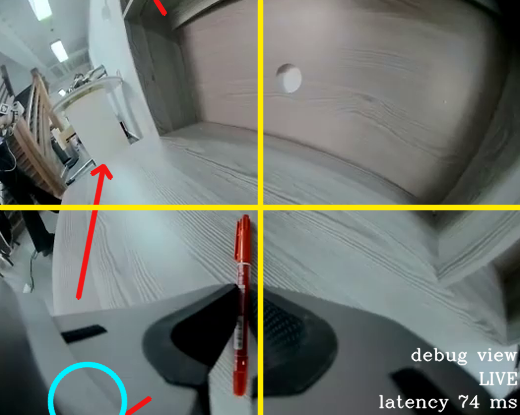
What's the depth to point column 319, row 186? roughly 20.3 cm
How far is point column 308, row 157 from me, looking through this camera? roughly 25.3 cm
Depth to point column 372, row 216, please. roughly 16.7 cm
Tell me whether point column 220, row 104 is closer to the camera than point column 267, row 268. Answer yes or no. no
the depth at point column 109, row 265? roughly 12.4 cm
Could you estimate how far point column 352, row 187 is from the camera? roughly 20.2 cm
